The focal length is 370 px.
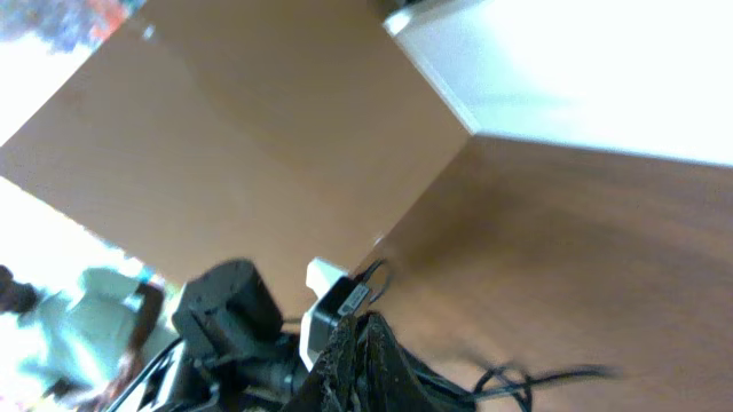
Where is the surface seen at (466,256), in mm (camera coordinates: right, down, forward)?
(217, 111, 783)

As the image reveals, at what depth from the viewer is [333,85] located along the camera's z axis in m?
0.894

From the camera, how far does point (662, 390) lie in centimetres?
43.1

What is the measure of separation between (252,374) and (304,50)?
0.739m

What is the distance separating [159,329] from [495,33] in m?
1.186

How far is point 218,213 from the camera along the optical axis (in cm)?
87.1

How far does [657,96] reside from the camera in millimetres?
534

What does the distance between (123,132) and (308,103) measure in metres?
0.397

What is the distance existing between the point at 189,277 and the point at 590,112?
916 mm

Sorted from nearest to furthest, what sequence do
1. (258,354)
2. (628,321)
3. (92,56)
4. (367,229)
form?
(258,354) → (628,321) → (92,56) → (367,229)

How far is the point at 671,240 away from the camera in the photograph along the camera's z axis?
0.525 meters

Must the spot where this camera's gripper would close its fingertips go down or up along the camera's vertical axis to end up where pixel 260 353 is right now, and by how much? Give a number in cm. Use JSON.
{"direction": "down", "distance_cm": 8.2}

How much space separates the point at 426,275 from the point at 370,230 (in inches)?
9.69

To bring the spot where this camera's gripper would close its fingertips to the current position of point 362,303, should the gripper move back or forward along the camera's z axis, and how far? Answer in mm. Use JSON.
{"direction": "forward", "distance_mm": 152}

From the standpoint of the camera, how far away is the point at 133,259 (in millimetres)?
828

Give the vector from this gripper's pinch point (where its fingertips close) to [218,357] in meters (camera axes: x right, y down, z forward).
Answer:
(-0.115, 0.086, 0.197)

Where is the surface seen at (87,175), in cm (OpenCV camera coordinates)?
(-57.0, -5.9, 76.1)

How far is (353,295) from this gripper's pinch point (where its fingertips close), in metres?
0.152

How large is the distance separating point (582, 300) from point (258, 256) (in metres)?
0.702

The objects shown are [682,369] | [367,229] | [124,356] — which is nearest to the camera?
[682,369]

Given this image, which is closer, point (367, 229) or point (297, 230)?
point (297, 230)

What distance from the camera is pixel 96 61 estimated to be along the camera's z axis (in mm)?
724

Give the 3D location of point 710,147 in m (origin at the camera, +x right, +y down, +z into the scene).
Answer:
(0.507, -0.084, 0.539)

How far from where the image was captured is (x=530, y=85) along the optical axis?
719mm

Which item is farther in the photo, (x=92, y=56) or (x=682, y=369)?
(x=92, y=56)

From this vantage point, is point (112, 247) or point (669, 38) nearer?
point (669, 38)

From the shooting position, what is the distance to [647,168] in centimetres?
62.2
